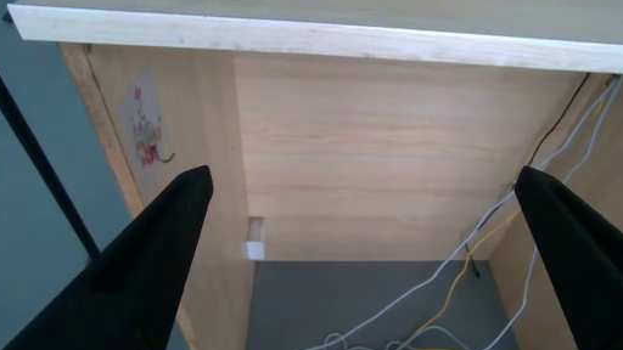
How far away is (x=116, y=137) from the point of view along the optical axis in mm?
277

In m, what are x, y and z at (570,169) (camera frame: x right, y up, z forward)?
(0.536, 0.011, 0.797)

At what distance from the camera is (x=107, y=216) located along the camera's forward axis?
1251 mm

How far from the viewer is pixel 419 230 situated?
1029mm

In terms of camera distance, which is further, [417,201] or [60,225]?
[60,225]

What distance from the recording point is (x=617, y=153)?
0.690 metres

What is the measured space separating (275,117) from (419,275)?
2.011 feet

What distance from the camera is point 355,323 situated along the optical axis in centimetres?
98.7

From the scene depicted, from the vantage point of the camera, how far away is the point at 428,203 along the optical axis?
0.956 meters

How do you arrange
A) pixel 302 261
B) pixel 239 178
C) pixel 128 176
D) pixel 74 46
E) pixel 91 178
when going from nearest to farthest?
1. pixel 74 46
2. pixel 128 176
3. pixel 239 178
4. pixel 302 261
5. pixel 91 178

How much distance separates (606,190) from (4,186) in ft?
4.964

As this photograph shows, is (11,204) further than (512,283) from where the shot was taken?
Yes

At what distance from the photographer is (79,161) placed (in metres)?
1.311

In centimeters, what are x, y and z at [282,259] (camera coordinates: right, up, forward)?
(-7.7, -23.1, 108.6)

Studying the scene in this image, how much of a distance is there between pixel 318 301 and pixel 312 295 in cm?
2.3

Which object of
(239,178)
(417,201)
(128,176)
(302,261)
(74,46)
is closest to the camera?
(74,46)

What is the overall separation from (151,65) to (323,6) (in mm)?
165

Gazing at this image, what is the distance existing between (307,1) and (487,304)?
1.029 meters

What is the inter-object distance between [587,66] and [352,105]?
0.510 meters

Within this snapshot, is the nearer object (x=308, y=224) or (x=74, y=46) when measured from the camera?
(x=74, y=46)

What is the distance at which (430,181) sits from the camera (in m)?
0.905

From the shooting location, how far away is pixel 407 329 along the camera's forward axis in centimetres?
98.3

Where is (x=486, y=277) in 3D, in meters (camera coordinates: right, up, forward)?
(0.488, -0.288, 1.078)
